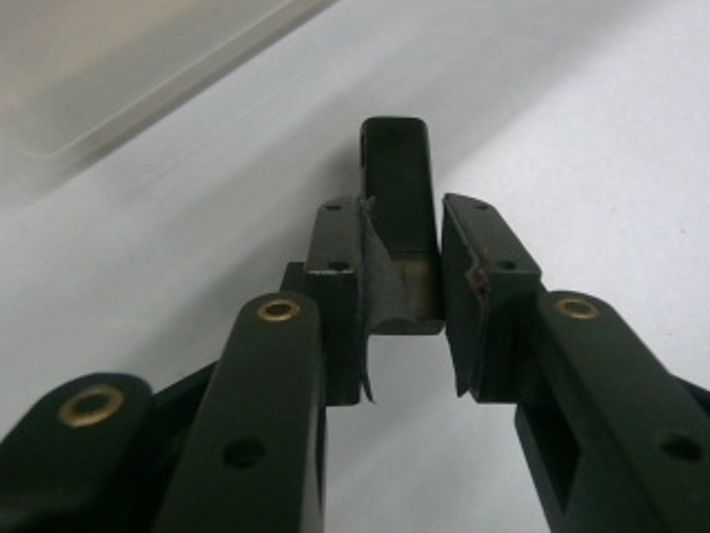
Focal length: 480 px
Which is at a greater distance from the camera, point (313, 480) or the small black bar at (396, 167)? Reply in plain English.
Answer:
The small black bar at (396, 167), I'd say.
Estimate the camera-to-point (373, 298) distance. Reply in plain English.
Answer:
Approximately 3.9 inches.
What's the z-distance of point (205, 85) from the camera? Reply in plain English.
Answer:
5.8 inches from the camera.
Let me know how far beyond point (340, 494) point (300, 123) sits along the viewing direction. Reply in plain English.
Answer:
Estimated 1.0 inches.
